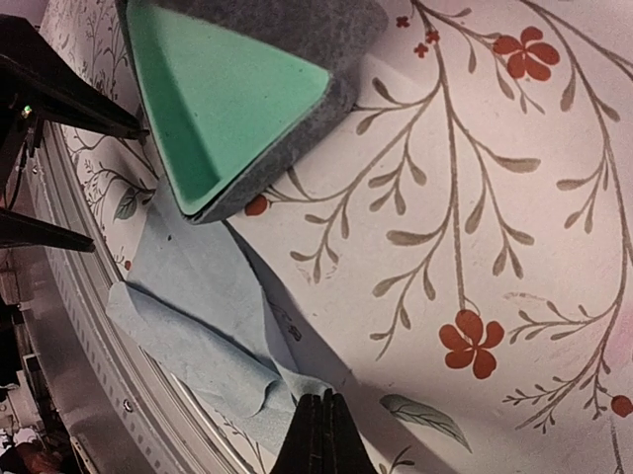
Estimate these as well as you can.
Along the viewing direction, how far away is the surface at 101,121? 128 millimetres
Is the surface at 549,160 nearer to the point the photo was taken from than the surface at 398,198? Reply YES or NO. YES
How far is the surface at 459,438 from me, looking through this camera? 80 millimetres
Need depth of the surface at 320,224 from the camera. 97 millimetres
